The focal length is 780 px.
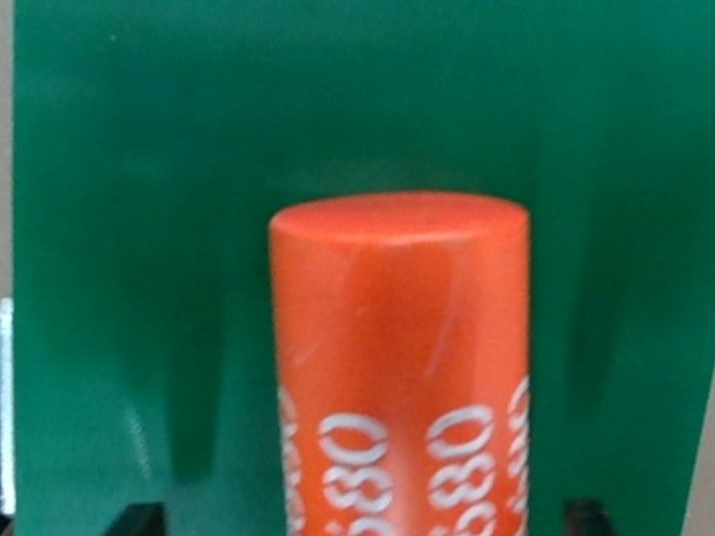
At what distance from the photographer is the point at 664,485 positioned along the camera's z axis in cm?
17.2

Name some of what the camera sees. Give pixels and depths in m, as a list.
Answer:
- orange cylinder (402,447): 0.121 m

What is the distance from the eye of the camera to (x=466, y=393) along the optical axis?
0.398 ft

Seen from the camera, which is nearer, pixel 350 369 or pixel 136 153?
pixel 350 369

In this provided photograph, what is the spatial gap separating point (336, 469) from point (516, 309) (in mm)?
39

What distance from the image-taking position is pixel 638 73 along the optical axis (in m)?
0.149

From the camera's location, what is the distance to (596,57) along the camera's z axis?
0.485 ft

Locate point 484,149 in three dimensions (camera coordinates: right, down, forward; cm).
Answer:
(2.5, -2.4, 15.2)

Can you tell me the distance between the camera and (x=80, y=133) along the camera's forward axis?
149 millimetres

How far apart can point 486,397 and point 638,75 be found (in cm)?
7.3

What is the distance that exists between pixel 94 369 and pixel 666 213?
121 millimetres

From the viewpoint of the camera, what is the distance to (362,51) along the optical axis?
14.7 cm

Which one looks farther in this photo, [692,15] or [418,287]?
[692,15]

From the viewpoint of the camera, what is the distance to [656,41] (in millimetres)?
147

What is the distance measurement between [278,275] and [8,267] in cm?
12.9

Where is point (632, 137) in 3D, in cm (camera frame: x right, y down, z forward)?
(5.6, -2.7, 15.2)

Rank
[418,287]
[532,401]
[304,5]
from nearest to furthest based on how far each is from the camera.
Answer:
[418,287]
[304,5]
[532,401]

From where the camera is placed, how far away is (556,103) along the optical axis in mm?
150
